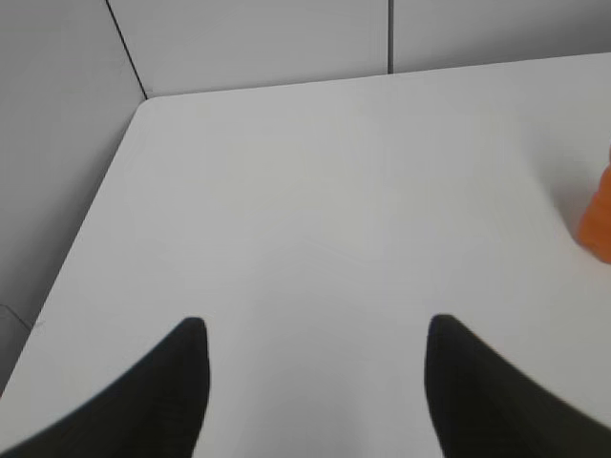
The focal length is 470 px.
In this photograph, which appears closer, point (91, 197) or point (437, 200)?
point (437, 200)

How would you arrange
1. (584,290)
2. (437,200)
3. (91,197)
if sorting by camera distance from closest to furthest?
1. (584,290)
2. (437,200)
3. (91,197)

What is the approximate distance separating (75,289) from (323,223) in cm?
25.9

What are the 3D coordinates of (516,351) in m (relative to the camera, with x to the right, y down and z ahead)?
(0.168, 0.110, 0.377)

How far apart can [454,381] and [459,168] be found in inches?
18.55

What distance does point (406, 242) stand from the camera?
0.471 m

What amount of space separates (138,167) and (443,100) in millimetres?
420

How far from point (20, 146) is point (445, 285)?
45.8 centimetres

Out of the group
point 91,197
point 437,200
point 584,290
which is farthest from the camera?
point 91,197

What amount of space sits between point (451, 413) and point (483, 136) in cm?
52.9

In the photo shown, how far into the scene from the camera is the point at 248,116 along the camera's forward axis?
676mm

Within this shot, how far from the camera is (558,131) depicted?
571mm

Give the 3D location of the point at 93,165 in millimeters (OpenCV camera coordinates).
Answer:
(-282, -64, 628)

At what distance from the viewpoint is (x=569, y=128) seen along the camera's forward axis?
0.573 metres

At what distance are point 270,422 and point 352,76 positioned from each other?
0.548m

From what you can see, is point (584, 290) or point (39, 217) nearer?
point (584, 290)

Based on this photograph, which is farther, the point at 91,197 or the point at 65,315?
the point at 91,197

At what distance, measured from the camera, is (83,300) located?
1.525 ft

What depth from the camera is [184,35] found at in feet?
2.293

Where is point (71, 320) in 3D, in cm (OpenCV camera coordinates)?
(-22.2, 10.1, 44.8)

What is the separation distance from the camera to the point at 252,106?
0.697 metres

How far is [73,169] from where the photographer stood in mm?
589

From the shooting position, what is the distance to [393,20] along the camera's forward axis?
693 mm
